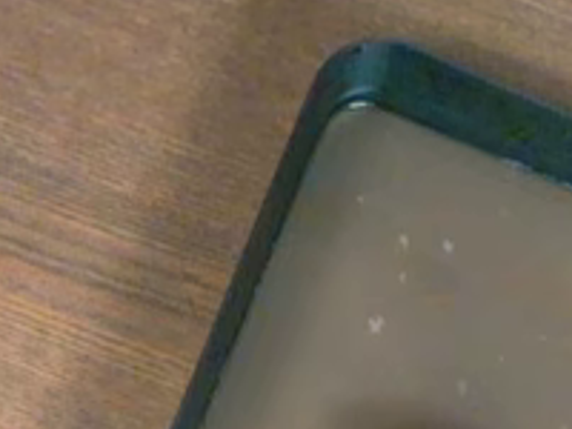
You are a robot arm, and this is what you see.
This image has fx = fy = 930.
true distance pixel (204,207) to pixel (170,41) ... 6.4 centimeters
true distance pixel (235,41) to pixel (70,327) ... 12.1 centimeters
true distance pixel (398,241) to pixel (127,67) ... 11.6 centimeters
